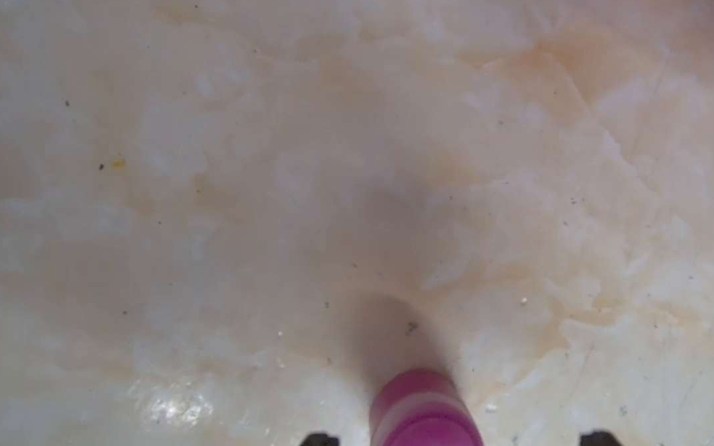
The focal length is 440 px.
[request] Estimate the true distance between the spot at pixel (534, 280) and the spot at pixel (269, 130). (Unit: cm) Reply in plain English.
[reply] Roughly 10.8 cm.
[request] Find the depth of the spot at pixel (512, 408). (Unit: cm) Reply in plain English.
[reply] Somewhere near 16.1 cm.
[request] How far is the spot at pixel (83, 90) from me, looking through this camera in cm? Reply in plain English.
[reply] Somewhere near 16.2 cm.
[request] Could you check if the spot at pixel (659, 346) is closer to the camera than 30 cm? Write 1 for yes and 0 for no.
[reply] 1
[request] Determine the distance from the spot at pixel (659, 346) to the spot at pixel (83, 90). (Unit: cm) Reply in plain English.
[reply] About 22.1 cm, straight-line.
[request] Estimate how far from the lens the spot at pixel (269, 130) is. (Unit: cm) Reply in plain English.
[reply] About 16.1 cm.
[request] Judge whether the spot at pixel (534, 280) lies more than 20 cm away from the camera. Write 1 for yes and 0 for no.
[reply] 0
